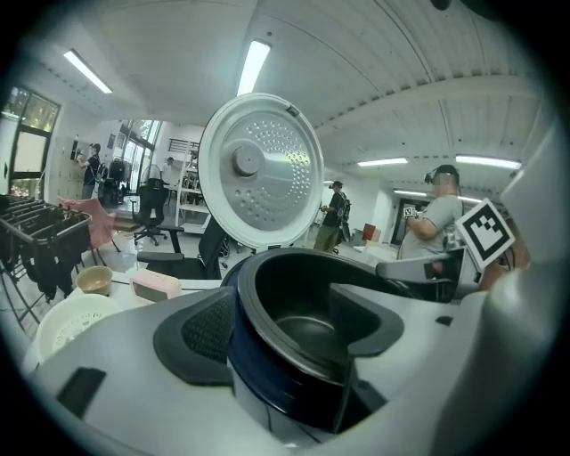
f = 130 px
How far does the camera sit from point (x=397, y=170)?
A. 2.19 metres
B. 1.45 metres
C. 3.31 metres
C.
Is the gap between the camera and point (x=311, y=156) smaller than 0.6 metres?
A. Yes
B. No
A.
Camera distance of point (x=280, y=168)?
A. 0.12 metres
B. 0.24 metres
B.
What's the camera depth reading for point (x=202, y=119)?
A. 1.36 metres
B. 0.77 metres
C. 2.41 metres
C.
